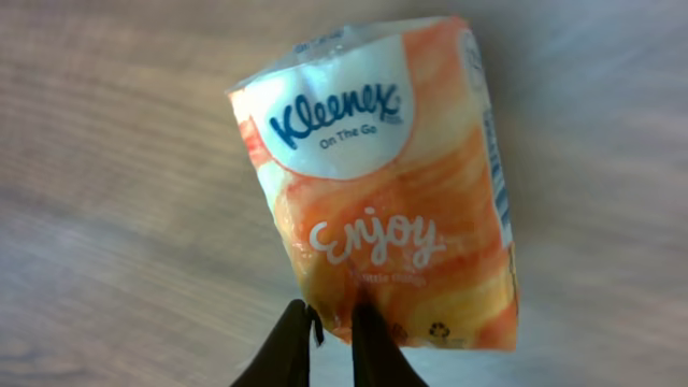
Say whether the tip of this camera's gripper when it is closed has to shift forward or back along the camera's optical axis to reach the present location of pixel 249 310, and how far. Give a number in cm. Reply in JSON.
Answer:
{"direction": "forward", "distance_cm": 3.5}

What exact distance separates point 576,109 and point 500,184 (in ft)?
0.089

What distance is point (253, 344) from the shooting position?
0.440 ft

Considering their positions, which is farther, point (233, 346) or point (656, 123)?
point (233, 346)

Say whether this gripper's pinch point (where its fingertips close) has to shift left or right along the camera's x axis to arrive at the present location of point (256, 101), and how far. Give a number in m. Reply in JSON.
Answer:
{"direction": "left", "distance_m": 0.019}

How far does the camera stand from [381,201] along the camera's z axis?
0.076 m

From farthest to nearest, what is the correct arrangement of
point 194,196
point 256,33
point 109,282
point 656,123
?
1. point 109,282
2. point 194,196
3. point 256,33
4. point 656,123

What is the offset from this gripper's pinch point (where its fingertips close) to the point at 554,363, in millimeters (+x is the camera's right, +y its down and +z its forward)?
(62, 15, 5)

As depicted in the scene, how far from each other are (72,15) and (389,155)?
0.409 feet

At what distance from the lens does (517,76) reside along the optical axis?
8.4cm

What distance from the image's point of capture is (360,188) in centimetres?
7.6

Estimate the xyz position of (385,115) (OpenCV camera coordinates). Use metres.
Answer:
(0.009, -0.016, 0.071)

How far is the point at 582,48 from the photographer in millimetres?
79

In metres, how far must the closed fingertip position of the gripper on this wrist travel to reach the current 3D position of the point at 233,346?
0.066

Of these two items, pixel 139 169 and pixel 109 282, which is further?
pixel 109 282

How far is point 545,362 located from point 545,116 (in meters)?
0.071

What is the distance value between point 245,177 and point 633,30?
0.108 m

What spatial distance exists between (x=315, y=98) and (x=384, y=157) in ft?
0.062

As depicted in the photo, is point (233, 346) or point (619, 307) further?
point (233, 346)

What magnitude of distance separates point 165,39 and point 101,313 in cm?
12.6

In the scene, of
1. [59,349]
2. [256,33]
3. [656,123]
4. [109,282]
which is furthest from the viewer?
[59,349]

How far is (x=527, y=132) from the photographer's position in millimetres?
87

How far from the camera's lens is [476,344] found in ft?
0.265

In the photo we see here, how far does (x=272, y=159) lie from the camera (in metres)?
0.080

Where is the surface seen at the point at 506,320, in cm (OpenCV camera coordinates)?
(3.8, 3.0, 8.0)

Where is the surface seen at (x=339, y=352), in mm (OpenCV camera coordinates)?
(-1, 56, 122)

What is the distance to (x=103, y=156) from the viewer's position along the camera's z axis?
13.2cm
